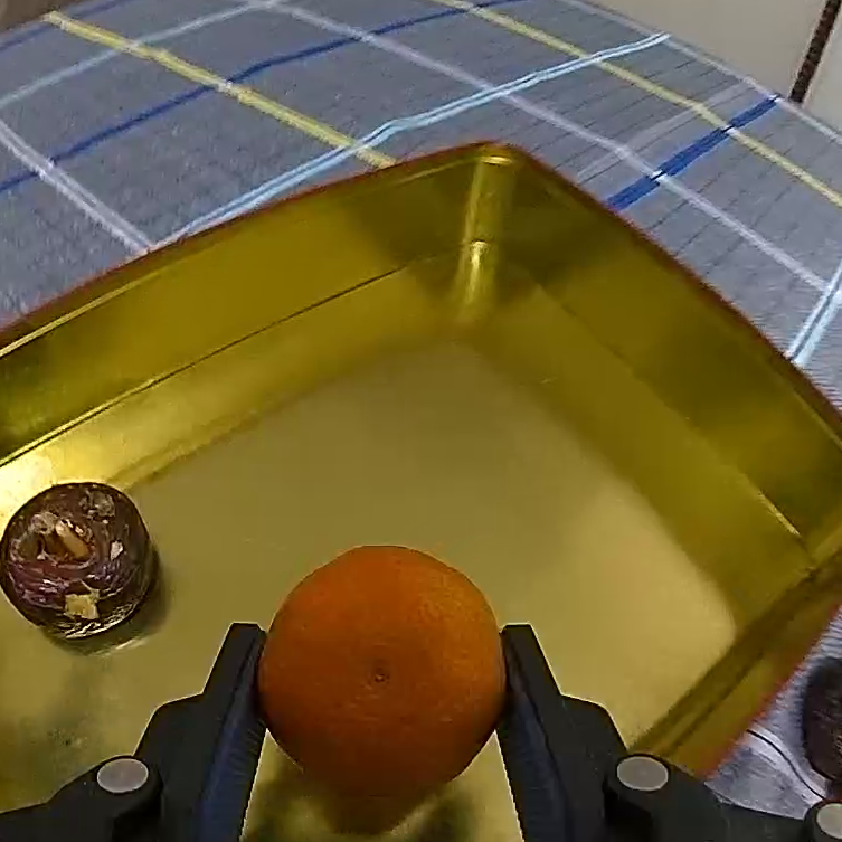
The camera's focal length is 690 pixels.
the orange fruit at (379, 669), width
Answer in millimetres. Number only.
37
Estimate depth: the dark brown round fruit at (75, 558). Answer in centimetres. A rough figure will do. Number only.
15
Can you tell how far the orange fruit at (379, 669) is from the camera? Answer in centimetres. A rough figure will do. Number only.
9
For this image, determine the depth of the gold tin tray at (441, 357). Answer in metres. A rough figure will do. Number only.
0.22
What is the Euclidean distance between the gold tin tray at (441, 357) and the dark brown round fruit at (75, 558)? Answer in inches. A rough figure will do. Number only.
5
